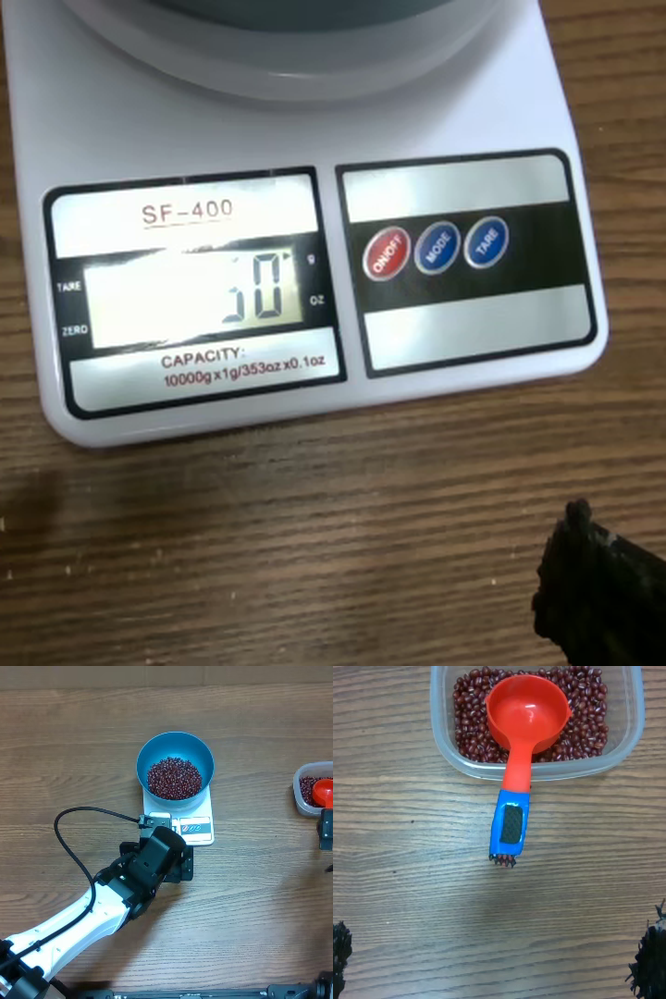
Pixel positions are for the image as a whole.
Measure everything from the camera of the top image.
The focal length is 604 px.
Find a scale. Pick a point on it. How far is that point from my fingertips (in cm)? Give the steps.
Where the fingertips would meet: at (265, 547), depth ≈ 9.5 cm
Scale: at (28, 109), depth ≈ 14.8 cm
Ahead = object depth − fingertip depth = 14.8 − 9.5 = 5.3 cm
Right of the fingertips ≈ -5.9 cm
Down from the fingertips ≈ -8.9 cm
Distance = √(ahead² + right² + down²) = √(5.3² + (-5.9)² + (-8.9)²) = 11.9 cm
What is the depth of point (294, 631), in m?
0.152
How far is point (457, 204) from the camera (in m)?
0.162
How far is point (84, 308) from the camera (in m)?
0.144
